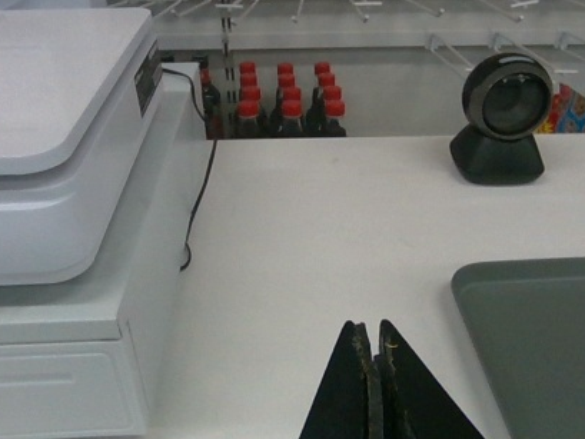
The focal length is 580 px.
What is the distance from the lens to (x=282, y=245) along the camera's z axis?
1.754 ft

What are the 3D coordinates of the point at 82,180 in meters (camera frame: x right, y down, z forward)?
(-0.105, -0.020, 0.293)

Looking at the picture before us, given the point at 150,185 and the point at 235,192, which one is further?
the point at 235,192

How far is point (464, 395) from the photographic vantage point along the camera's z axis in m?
0.381

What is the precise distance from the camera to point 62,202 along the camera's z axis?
280 mm

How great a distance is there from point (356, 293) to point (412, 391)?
39.8 centimetres

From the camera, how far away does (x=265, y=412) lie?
375mm

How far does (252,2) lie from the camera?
1.054 m

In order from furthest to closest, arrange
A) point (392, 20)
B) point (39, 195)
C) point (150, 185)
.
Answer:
1. point (392, 20)
2. point (150, 185)
3. point (39, 195)

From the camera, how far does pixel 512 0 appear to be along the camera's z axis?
3.466ft

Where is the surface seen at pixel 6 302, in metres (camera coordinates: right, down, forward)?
(-0.147, 0.043, 0.304)

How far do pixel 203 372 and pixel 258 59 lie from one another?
816 mm

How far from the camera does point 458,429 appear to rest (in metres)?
0.074

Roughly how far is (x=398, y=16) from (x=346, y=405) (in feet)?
3.581

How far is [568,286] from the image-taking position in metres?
0.471

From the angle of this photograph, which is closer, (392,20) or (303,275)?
(303,275)

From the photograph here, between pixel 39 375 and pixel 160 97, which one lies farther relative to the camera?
pixel 160 97

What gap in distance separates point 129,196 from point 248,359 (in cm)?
14.1

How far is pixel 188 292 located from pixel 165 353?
0.226ft

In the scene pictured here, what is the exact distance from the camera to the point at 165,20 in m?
1.072

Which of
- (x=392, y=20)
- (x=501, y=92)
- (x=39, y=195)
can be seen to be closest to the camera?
(x=39, y=195)

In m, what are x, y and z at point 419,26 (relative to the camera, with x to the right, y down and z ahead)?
(0.241, -0.366, 1.082)

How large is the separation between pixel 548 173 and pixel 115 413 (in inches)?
20.59
